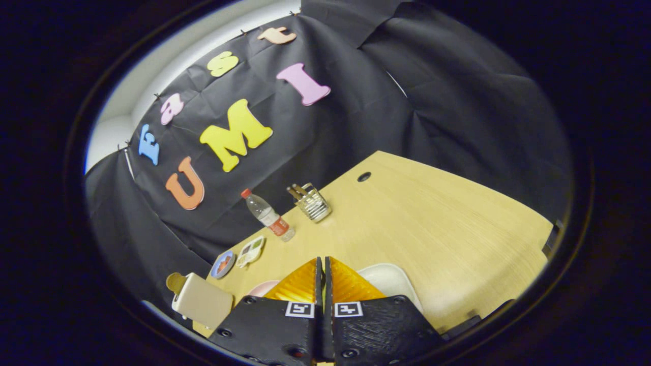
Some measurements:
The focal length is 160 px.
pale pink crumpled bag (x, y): can't see any pale pink crumpled bag
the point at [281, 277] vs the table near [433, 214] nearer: the table near [433, 214]
